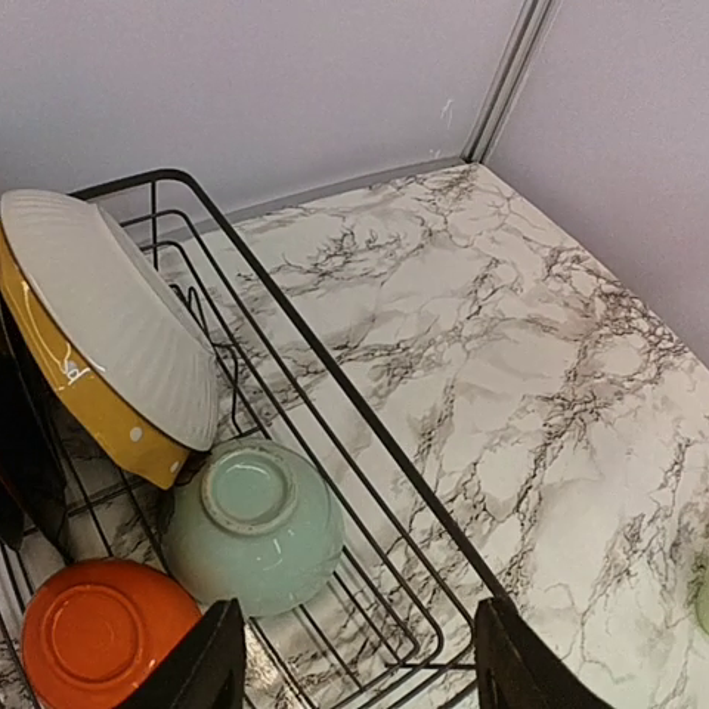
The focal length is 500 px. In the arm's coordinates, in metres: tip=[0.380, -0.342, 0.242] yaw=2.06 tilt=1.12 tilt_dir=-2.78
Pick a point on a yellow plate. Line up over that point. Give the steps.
Yellow plate: at (136, 446)
Where the gripper would land: (273, 678)
Error right in the image ≈ -0.081 m
Error up in the image ≈ 0.092 m
Image right, in the arm's axes = (cos(yaw), sin(yaw)) = (cos(2.06), sin(2.06)) = (-0.470, 0.883)
Image up, in the arm's axes = (-sin(yaw), cos(yaw)) = (-0.883, -0.470)
Move = error right × image right + error up × image up = -0.081 × (-0.470, 0.883) + 0.092 × (-0.883, -0.470) = (-0.043, -0.115) m
Goal = tip + move = (0.380, -0.342) + (-0.043, -0.115) = (0.337, -0.457) m
Length of the move = √((-0.043)² + (-0.115)²) = 0.123 m
Lined up before moving (within 0.02 m)? 0.123 ≥ 0.02, so no
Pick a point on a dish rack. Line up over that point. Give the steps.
Dish rack: at (383, 638)
Where the gripper would land: (273, 678)
Error right in the image ≈ 0.071 m
Error up in the image ≈ 0.029 m
Image right, in the arm's axes = (cos(yaw), sin(yaw)) = (cos(2.06), sin(2.06)) = (-0.470, 0.883)
Image up, in the arm's axes = (-sin(yaw), cos(yaw)) = (-0.883, -0.470)
Move = error right × image right + error up × image up = 0.071 × (-0.470, 0.883) + 0.029 × (-0.883, -0.470) = (-0.059, 0.049) m
Goal = tip + move = (0.380, -0.342) + (-0.059, 0.049) = (0.321, -0.293) m
Length of the move = √((-0.059)² + 0.049²) = 0.077 m
Lined up before moving (within 0.02 m)? 0.077 ≥ 0.02, so no
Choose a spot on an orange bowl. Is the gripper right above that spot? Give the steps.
Orange bowl: at (104, 619)
Where the gripper would land: (273, 678)
Error right in the image ≈ -0.093 m
Error up in the image ≈ 0.014 m
Image right, in the arm's axes = (cos(yaw), sin(yaw)) = (cos(2.06), sin(2.06)) = (-0.470, 0.883)
Image up, in the arm's axes = (-sin(yaw), cos(yaw)) = (-0.883, -0.470)
Move = error right × image right + error up × image up = -0.093 × (-0.470, 0.883) + 0.014 × (-0.883, -0.470) = (0.031, -0.089) m
Goal = tip + move = (0.380, -0.342) + (0.031, -0.089) = (0.411, -0.431) m
Length of the move = √(0.031² + (-0.089)²) = 0.094 m
Lined up (within 0.02 m)? 0.094 ≥ 0.02, so no
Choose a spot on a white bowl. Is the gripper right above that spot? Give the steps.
White bowl: at (90, 276)
Where the gripper would land: (273, 678)
Error right in the image ≈ -0.111 m
Error up in the image ≈ 0.144 m
Image right, in the arm's axes = (cos(yaw), sin(yaw)) = (cos(2.06), sin(2.06)) = (-0.470, 0.883)
Image up, in the arm's axes = (-sin(yaw), cos(yaw)) = (-0.883, -0.470)
Move = error right × image right + error up × image up = -0.111 × (-0.470, 0.883) + 0.144 × (-0.883, -0.470) = (-0.075, -0.166) m
Goal = tip + move = (0.380, -0.342) + (-0.075, -0.166) = (0.305, -0.508) m
Length of the move = √((-0.075)² + (-0.166)²) = 0.182 m
Lined up (within 0.02 m)? 0.182 ≥ 0.02, so no
